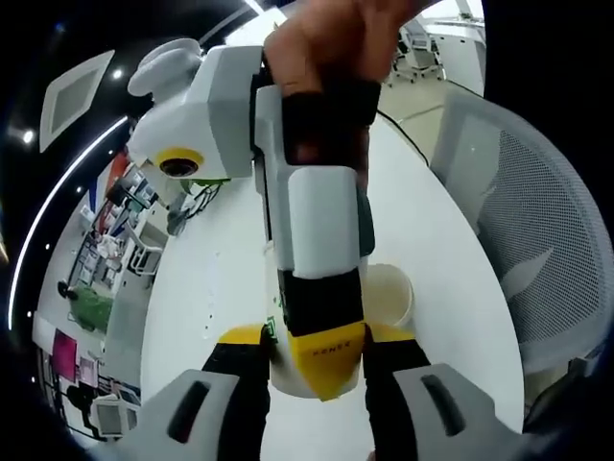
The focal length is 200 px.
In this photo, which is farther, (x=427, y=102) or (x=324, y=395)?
(x=427, y=102)

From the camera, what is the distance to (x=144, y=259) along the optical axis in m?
1.807

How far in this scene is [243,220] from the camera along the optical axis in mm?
598

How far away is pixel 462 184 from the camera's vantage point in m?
0.328

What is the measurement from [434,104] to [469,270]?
2.412m

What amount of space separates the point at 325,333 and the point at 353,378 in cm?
5.0

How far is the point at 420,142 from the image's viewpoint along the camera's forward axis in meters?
1.491

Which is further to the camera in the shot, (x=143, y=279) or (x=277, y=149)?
(x=143, y=279)

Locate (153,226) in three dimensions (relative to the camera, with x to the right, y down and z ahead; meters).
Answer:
(-2.275, -0.068, 2.265)

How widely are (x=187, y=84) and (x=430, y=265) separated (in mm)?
337

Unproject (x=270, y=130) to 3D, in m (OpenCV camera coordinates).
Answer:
(-0.015, -0.035, 0.063)

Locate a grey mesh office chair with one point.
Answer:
(536, 221)

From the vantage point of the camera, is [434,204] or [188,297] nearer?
[434,204]

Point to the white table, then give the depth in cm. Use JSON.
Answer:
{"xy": [212, 269], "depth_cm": 54.3}

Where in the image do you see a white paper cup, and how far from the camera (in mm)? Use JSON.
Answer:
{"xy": [288, 378], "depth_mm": 87}

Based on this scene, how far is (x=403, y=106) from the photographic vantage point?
1917 millimetres

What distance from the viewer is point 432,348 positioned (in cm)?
20.4

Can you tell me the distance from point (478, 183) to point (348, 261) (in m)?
0.409

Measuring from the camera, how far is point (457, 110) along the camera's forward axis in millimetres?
241

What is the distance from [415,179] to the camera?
367 mm
